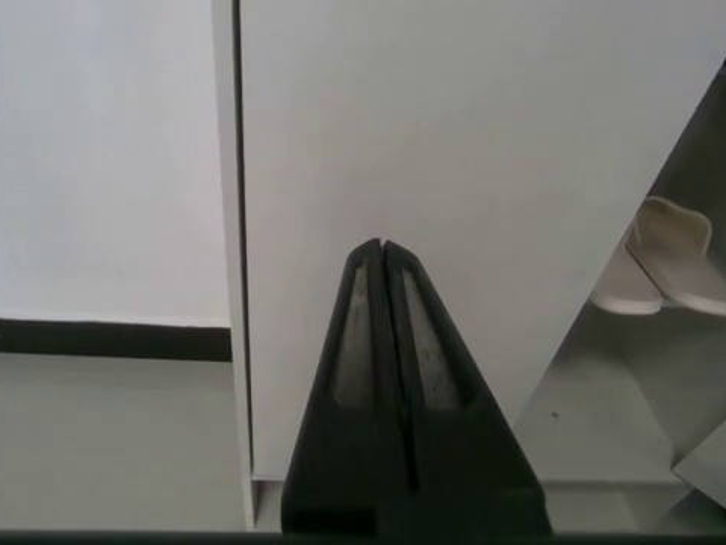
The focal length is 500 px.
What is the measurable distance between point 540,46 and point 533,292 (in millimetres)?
144

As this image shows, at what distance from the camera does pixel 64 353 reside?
0.63 m

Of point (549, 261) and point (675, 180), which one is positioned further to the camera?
point (675, 180)

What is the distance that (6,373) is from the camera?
2.007ft

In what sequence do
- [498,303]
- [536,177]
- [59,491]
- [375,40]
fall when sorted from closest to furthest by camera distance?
[375,40] < [536,177] < [498,303] < [59,491]

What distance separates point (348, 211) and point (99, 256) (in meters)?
0.43

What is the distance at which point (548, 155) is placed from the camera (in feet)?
0.79

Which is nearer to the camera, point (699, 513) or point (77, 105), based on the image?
point (77, 105)

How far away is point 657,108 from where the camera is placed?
23.1cm

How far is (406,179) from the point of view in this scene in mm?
239

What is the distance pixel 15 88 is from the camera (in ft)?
1.43

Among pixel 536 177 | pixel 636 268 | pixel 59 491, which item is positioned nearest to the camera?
pixel 536 177

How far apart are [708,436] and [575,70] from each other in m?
0.42

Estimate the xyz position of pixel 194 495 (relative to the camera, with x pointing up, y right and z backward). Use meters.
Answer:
(-0.250, -0.189, -0.539)

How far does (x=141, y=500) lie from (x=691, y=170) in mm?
688

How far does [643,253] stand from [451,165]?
0.29 metres

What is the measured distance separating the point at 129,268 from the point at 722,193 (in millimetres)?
630

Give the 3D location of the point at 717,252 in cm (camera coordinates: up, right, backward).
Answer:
(2.0, 34.1, -48.9)

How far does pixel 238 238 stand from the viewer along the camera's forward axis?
24.8 centimetres

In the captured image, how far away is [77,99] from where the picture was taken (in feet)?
1.46

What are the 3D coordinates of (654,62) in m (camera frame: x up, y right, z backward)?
(0.090, 0.125, -0.217)

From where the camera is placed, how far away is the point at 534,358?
1.133 feet

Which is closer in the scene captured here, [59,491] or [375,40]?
[375,40]
